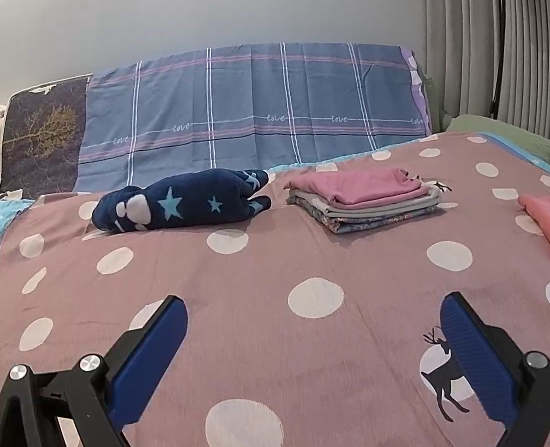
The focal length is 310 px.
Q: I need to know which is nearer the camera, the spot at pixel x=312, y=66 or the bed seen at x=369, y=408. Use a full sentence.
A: Comparing how far the spot at pixel x=312, y=66 and the bed seen at x=369, y=408 are from the camera, the nearer is the bed seen at x=369, y=408.
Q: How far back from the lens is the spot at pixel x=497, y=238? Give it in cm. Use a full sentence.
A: The camera sees the spot at pixel x=497, y=238 at a depth of 39.3 cm.
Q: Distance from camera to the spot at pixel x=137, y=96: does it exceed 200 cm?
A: no
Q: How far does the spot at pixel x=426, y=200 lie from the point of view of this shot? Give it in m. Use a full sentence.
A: From the lens, the spot at pixel x=426, y=200 is about 0.483 m away.
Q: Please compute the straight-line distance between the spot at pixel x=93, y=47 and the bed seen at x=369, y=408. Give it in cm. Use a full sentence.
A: The straight-line distance between the spot at pixel x=93, y=47 and the bed seen at x=369, y=408 is 154.8 cm.
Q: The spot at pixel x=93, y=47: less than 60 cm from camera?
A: no
